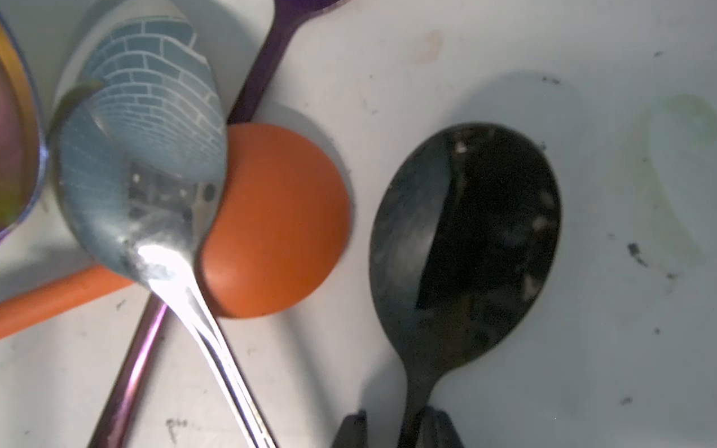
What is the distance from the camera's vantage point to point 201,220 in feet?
0.27

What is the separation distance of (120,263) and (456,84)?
0.274 feet

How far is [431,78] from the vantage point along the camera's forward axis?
89mm

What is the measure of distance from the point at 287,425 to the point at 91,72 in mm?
92

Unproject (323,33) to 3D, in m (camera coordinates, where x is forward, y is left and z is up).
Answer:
(0.091, 0.008, 0.043)

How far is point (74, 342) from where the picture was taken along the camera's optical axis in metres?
0.11

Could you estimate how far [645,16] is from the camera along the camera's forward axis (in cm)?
8.1

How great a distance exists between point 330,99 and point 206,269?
4.6 centimetres

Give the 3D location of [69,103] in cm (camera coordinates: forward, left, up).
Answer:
(8.5, 6.2, 2.5)

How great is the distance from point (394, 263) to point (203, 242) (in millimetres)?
41

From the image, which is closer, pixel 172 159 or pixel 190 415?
pixel 172 159

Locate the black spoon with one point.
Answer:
(465, 235)

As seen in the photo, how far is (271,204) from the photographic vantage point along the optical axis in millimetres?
84

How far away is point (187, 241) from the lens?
0.08 meters

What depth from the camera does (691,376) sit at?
8.8 centimetres

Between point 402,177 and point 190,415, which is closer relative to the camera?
point 402,177

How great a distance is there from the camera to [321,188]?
8.7 centimetres
